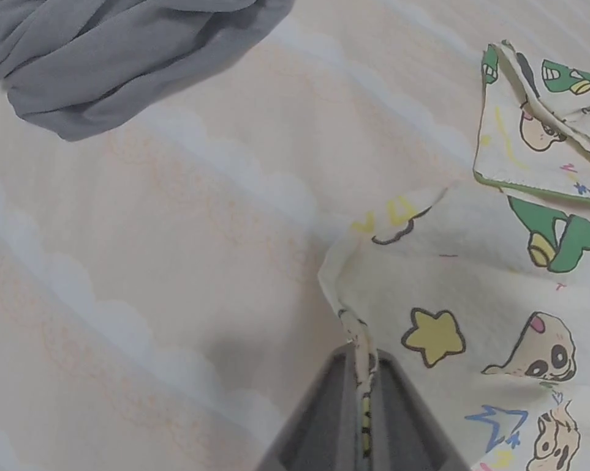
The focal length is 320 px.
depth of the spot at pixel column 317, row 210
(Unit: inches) 5.1
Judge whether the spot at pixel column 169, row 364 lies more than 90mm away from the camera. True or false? true
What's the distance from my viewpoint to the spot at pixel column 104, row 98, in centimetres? 12.2
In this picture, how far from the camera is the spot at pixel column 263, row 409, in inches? 4.4
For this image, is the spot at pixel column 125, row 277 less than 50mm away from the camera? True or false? false
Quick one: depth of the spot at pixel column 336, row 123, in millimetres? 140
